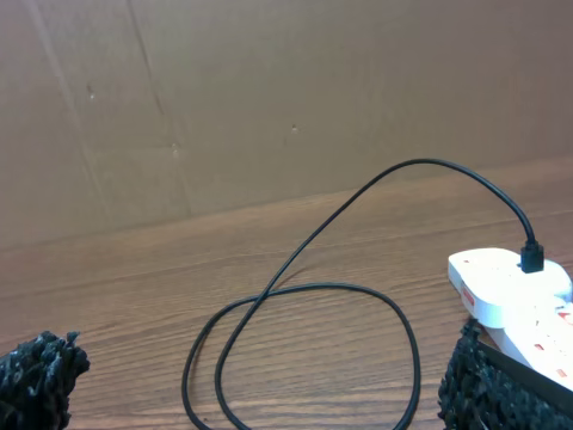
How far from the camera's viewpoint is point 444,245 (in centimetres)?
44.9

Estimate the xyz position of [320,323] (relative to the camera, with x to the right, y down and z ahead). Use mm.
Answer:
(32, 102, 370)

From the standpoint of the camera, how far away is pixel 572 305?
1.030 ft

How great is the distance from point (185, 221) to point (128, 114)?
19.1 centimetres

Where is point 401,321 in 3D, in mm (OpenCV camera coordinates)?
(103, 96, 355)

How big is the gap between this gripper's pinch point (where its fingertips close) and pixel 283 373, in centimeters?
24.9

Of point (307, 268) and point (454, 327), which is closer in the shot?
point (454, 327)

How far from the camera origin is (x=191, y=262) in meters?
0.512

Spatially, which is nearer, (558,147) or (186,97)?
(186,97)

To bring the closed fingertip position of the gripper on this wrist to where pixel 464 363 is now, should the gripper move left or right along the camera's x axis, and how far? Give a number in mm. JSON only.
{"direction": "right", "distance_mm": 46}

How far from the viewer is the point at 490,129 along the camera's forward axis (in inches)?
23.74

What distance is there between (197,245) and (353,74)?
33.4 cm

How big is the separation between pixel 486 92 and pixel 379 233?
28.1 cm

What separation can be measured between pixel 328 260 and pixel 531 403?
391 millimetres

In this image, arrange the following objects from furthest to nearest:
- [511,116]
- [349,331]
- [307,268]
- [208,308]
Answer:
[511,116], [307,268], [208,308], [349,331]

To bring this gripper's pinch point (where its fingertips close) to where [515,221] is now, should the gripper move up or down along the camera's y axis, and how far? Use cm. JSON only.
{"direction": "up", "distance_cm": 2.7}

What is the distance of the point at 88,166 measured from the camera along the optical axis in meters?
0.614

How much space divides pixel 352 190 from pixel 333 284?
246mm

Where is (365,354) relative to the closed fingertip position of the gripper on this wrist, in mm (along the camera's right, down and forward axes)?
(72, 82, 234)

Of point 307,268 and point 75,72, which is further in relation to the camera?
point 75,72

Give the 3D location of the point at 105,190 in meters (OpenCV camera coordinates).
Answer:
(-0.303, -0.041, 0.631)

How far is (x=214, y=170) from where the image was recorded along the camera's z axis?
24.39 inches

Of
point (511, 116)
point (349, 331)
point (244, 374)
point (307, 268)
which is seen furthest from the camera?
point (511, 116)

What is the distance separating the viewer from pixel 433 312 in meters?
0.359

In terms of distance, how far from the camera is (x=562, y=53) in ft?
1.839

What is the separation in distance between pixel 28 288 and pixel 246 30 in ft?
1.568

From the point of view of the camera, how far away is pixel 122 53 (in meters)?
0.544
